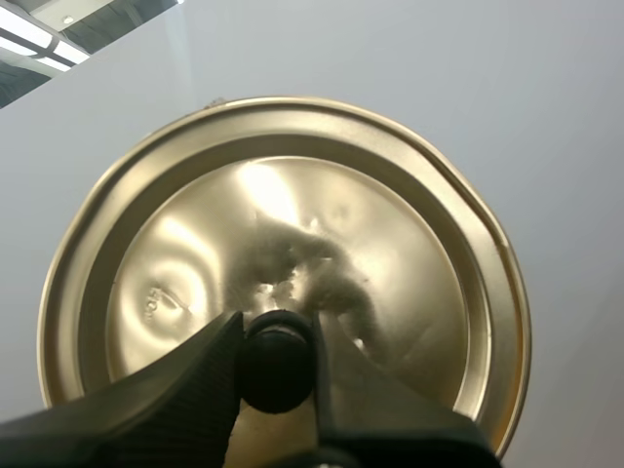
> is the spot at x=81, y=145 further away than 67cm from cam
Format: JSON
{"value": false}
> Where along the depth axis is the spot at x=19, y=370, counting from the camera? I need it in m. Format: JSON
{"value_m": 0.428}
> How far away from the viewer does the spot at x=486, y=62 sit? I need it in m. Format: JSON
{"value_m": 0.425}
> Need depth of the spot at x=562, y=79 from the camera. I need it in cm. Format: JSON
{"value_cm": 42.3}
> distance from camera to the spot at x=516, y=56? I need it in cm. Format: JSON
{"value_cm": 42.5}
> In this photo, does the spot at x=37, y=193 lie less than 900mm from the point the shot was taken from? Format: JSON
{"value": true}
